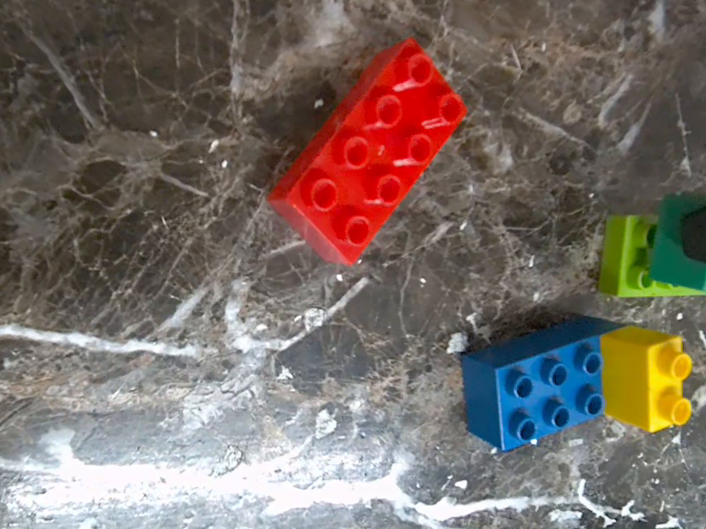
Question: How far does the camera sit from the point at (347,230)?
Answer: About 17.4 centimetres

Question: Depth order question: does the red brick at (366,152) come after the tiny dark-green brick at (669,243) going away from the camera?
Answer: No

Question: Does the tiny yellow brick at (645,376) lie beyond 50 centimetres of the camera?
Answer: No

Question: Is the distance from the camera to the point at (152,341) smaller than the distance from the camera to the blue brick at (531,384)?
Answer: Yes

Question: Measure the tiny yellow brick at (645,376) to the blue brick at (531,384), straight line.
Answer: About 3.9 centimetres

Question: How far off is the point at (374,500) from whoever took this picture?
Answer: About 21.9 centimetres

